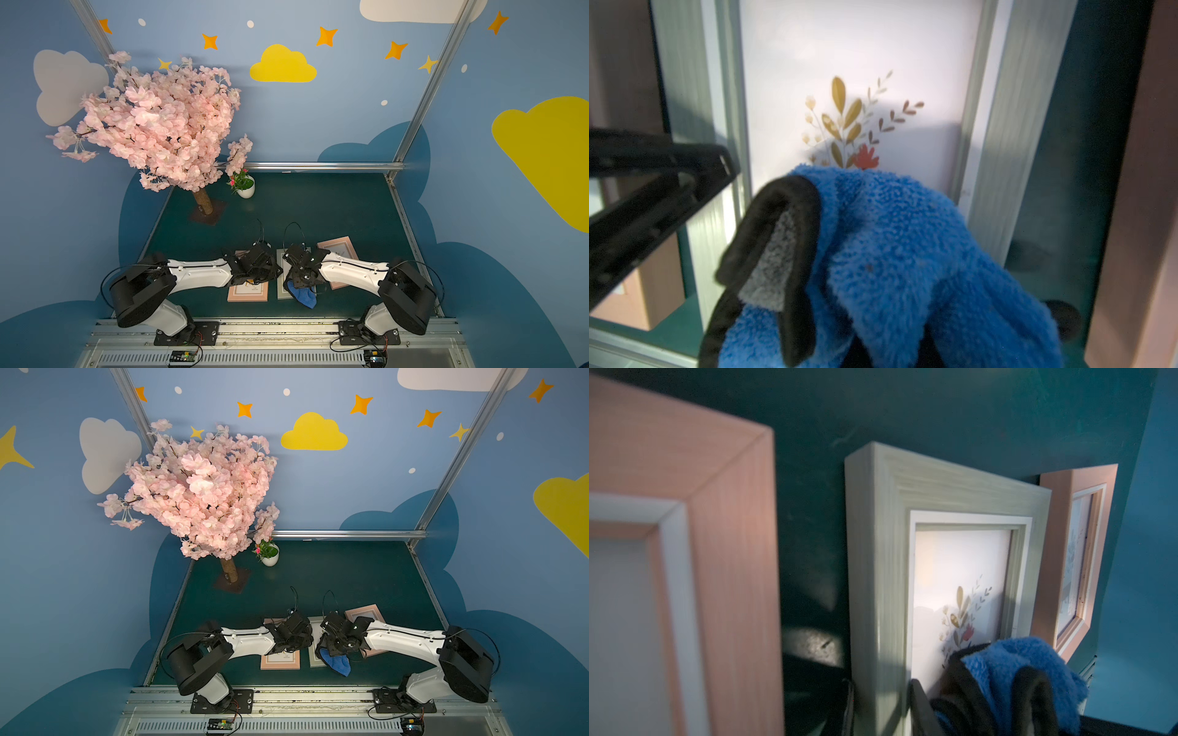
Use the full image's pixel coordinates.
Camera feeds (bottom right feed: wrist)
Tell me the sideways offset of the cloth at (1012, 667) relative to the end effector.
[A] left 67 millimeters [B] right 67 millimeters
[B] right 67 millimeters
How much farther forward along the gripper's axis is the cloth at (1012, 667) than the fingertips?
7 millimeters
